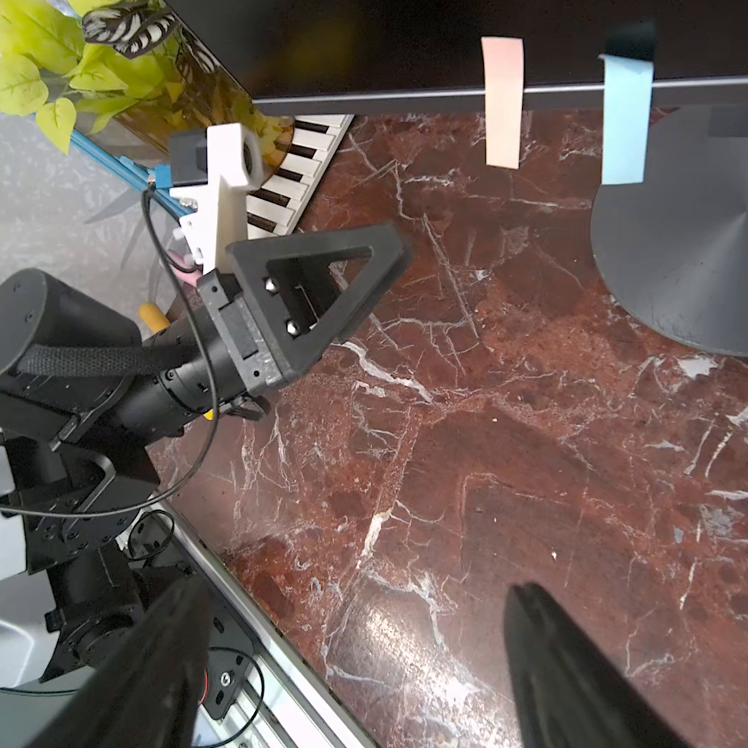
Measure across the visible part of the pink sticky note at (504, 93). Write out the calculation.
Physical size ≈ 7.1 cm
Edges: (502, 38), (507, 168)
Apparent size = √((507 − 502)² + (168 − 38)²) = 130 px
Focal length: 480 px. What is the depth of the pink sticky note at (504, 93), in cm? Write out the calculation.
Distance from the camera = focal length × physical size / apparent size = 480 × 7.1 / 130 = 26.2 cm
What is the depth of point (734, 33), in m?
0.184
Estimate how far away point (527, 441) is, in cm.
36.9
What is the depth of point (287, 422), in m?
0.484
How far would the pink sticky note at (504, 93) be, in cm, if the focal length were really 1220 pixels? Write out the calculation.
Distance from the camera = focal length × physical size / apparent size = 1220 × 7.1 / 130 = 66.6 cm
